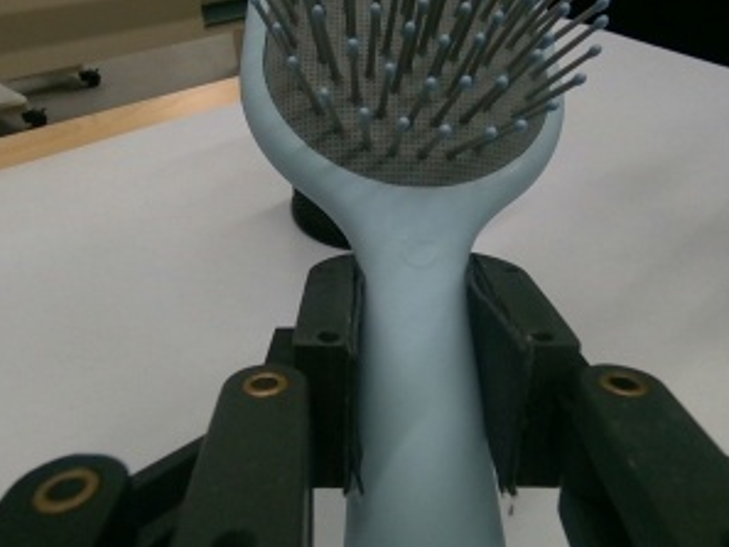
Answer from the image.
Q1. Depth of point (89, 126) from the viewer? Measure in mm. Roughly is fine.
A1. Roughly 423 mm.

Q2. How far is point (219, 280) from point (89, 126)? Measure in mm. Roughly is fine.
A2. Roughly 253 mm.

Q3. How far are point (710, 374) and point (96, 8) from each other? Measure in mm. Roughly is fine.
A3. Roughly 1419 mm.

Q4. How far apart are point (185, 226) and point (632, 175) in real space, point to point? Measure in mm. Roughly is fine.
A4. Roughly 278 mm.

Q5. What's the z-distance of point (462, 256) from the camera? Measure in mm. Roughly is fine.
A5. Roughly 91 mm.

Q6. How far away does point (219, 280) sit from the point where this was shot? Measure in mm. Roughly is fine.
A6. Roughly 260 mm.

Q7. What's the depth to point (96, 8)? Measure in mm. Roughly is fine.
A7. Roughly 1219 mm.

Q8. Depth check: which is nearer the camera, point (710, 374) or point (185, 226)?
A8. Point (710, 374).

